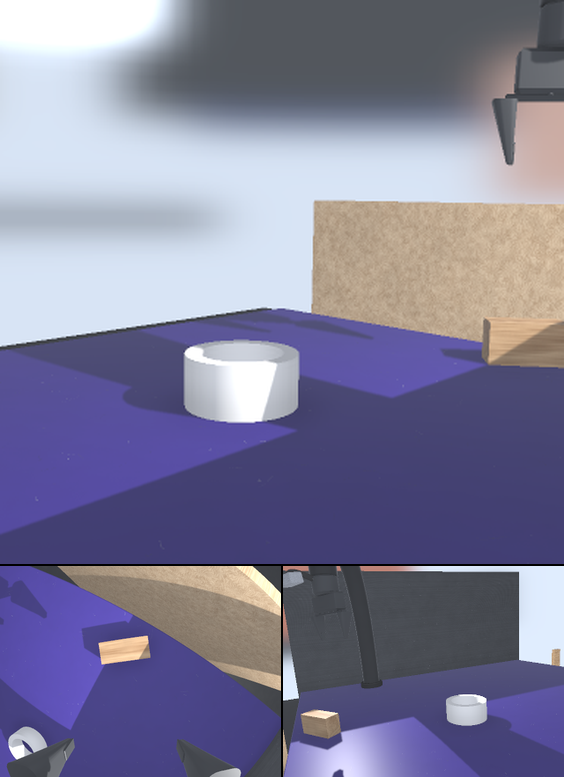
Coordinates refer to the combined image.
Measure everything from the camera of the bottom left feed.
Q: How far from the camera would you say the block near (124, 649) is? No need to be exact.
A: It's about 30 centimeters away.
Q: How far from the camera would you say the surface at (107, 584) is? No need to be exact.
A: It's about 55 centimeters away.
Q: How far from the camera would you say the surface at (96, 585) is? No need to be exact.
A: It's about 65 centimeters away.
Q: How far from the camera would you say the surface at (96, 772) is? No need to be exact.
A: It's about 39 centimeters away.
